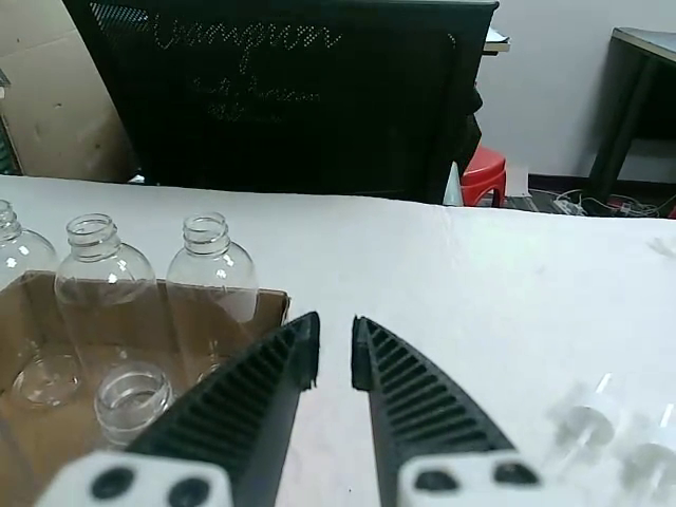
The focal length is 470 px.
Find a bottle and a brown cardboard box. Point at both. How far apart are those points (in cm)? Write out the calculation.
Bottle: at (212, 282), depth ≈ 21.2 cm
Brown cardboard box: at (50, 435), depth ≈ 24.3 cm
Gap across the image ≈ 12.2 cm
Depth gap = 24.3 − 21.2 = 3.1 cm
Total distance = √(gap across the image² + depth gap²) = √(12.2² + 3.1²) = 12.6 cm
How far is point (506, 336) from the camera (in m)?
0.33
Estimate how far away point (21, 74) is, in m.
1.10
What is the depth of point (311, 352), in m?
0.13
